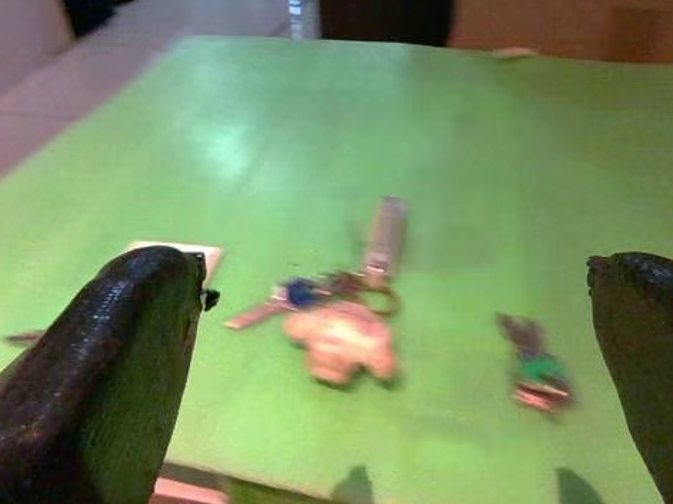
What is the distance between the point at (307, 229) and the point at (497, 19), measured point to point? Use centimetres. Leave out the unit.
33.7
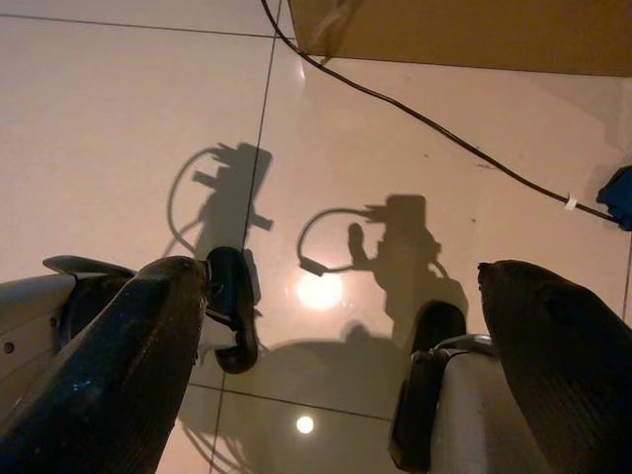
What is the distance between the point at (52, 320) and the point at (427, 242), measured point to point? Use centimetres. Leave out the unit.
47.9
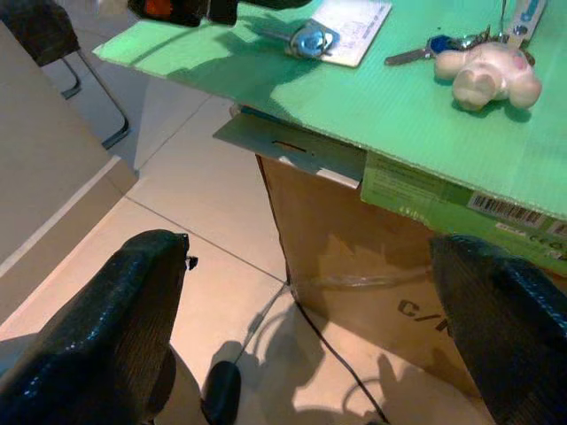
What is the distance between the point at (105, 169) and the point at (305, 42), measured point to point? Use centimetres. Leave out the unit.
84.0
